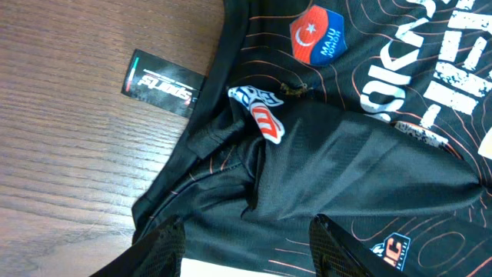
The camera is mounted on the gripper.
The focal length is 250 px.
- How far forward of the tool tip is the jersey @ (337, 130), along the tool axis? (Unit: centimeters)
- approx. 6.7 centimeters
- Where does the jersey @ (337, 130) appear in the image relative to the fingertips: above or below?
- above
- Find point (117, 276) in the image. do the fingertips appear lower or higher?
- higher
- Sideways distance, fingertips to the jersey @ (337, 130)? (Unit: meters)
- 0.055 meters right
